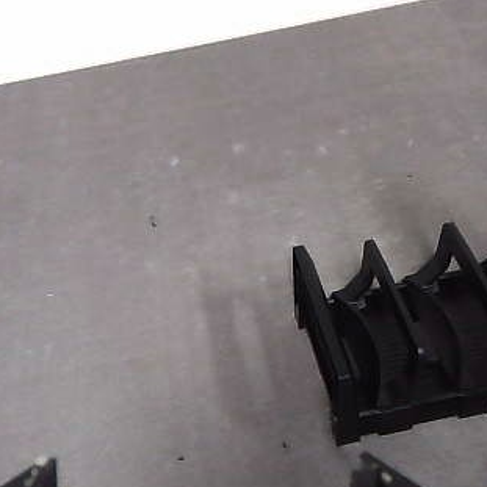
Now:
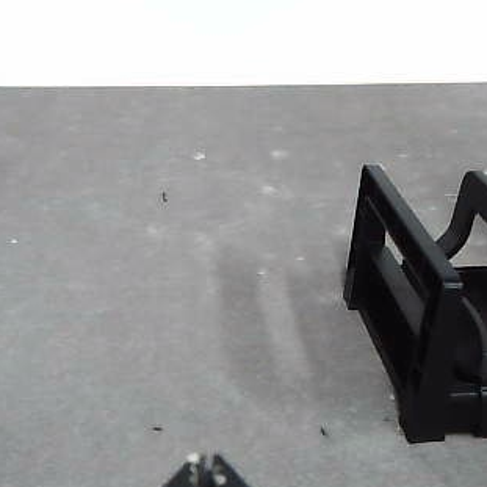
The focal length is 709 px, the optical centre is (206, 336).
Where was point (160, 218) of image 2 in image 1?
[153, 248]
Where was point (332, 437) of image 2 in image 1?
[290, 448]
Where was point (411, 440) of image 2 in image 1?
[338, 444]
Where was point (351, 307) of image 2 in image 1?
[300, 327]
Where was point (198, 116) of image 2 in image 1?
[165, 103]
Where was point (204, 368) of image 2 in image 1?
[204, 402]
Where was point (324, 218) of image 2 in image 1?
[279, 227]
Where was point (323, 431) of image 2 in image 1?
[284, 444]
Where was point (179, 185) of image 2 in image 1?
[163, 204]
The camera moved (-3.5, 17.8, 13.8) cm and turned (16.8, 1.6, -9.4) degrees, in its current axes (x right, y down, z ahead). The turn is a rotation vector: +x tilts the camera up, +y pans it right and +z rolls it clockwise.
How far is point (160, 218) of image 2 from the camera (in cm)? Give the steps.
Match in image 1: (153, 248)
Lens distortion: small
With the camera's turn undone = (153, 248) rotated by (-16.8, -1.6, 9.4) degrees = (131, 447)
Parallax in y = 447 - 218 = 229 px
Pixels from centre = 447 - 336 = 111 px
Depth = (focal length * move down - pixels from centre * move ahead) / parallax = (709 * 17.8 - 111 * 13.8) / 229 = (12620.2 - 1531.8) / 229 = 11088.4 / 229 = 48.4 cm
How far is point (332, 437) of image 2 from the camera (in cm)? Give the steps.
Match in image 1: (290, 448)
Lens distortion: small
With the camera's turn undone = (290, 448) rotated by (-16.8, -1.6, 9.4) degrees = (238, 689)
Parallax in y = 689 - 437 = 252 px
Pixels from centre = 689 - 336 = 353 px
Depth = (focal length * move down - pixels from centre * move ahead) / parallax = (709 * 17.8 - 353 * 13.8) / 252 = (12620.2 - 4871.4) / 252 = 7748.8 / 252 = 30.7 cm
